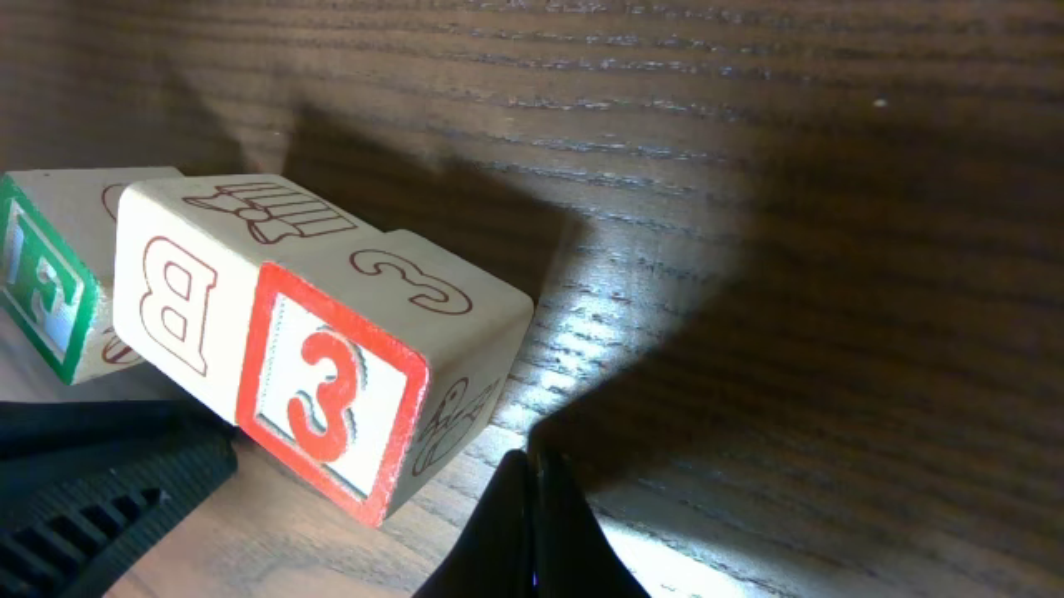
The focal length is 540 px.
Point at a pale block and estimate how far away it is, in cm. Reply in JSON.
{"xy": [205, 225], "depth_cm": 7.7}
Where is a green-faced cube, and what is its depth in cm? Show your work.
Location: (57, 201)
Edge pixels: (90, 170), (90, 377)
Size in the image = 377 - 170 = 207 px
Physical size: about 4.1 cm
Depth = focal length * physical size / size in the image = 540 * 4.1 / 207 = 10.7 cm
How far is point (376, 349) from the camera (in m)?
0.067
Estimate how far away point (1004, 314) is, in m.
0.063
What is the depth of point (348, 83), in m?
0.094
